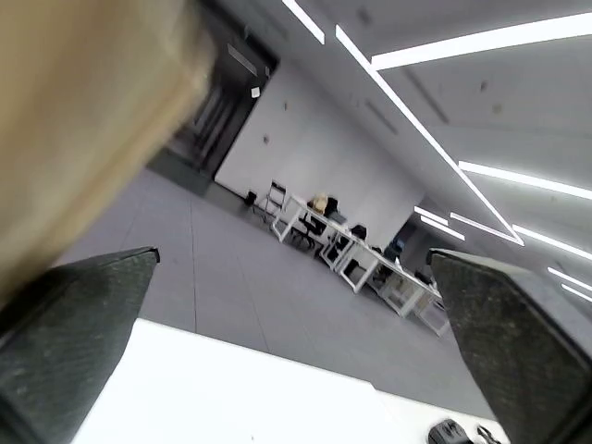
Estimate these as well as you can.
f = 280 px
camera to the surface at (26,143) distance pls roughly 2.1in
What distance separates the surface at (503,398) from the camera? roughly 2.6in
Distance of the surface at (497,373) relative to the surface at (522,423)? roughly 0.4in
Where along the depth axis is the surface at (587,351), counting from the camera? roughly 2.0in
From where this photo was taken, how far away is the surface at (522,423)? roughly 2.4in
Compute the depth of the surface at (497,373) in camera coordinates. roughly 2.6in
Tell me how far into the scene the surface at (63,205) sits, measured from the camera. roughly 2.5in
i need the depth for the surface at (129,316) roughly 3.2in
